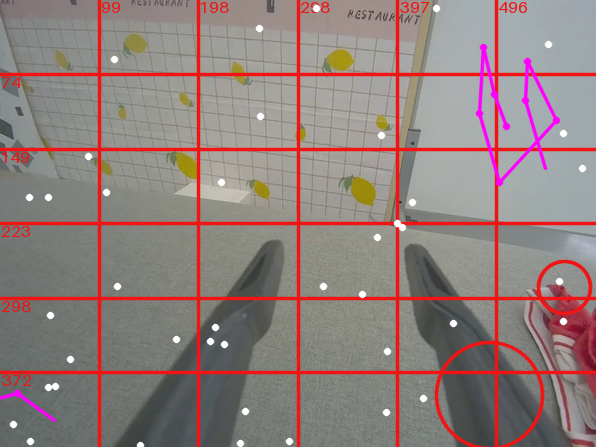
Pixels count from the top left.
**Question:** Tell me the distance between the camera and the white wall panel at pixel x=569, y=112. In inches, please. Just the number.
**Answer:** 32.9

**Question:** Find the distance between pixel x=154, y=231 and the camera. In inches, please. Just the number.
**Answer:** 16.3

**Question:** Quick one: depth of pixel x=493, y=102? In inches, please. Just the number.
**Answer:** 34.8

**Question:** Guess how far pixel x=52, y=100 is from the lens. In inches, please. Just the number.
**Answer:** 43.0

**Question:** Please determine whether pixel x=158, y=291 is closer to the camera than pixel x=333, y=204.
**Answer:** Yep

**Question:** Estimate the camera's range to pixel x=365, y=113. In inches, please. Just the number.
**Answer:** 33.3

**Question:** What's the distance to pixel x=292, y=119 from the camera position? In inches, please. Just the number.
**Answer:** 35.9

